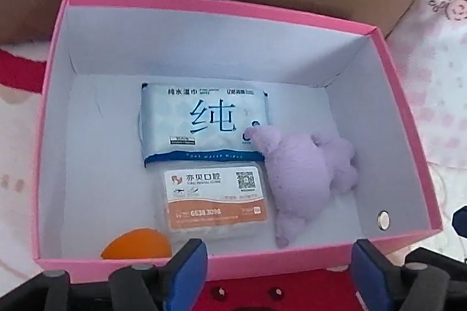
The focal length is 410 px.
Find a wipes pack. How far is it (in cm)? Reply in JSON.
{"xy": [205, 123], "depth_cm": 35.5}
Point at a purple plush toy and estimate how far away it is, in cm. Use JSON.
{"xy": [309, 170], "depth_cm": 34.8}
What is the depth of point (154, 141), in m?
0.331
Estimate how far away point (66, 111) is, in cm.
32.6
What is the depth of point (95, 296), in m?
0.089
